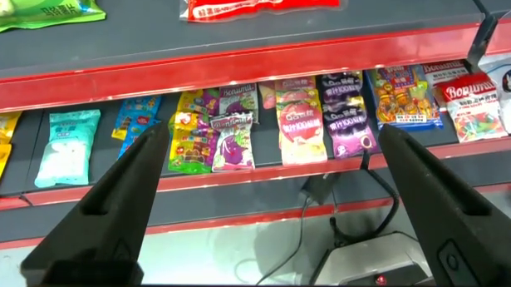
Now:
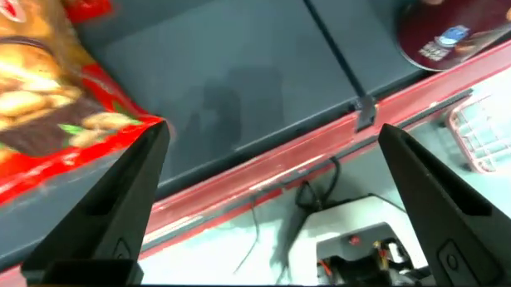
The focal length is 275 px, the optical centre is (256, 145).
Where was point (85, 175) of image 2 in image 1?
[279, 14]
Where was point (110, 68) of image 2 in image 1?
out of view
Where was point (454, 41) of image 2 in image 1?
out of view
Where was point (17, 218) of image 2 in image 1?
[232, 27]
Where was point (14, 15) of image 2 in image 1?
out of view
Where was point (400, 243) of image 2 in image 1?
out of view
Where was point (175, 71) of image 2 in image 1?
out of view
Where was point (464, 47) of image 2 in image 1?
out of view
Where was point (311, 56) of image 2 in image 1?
out of view
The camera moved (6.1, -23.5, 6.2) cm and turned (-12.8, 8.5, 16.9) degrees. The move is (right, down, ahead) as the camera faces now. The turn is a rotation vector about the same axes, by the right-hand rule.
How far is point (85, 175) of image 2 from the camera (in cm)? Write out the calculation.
In image 1: (279, 14)
Lens distortion: small
Without the rotation = (279, 14) rotated by (12.8, -8.5, -16.9) degrees = (183, -68)
Shift in y = -68 - 175 = -243 px
Pixels from centre = -68 - 145 = -213 px
Depth = (focal length · move down - pixels from centre · move ahead) / shift = (275 · (-23.5) - (-213) · 6.2) / (-243) = (-6462.5 - (-1320.6)) / (-243) = -5141.9 / (-243) = 21.2 cm
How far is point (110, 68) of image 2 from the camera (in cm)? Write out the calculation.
In image 1: out of view, so can't triangulate
Depth ≈ 23.2 cm
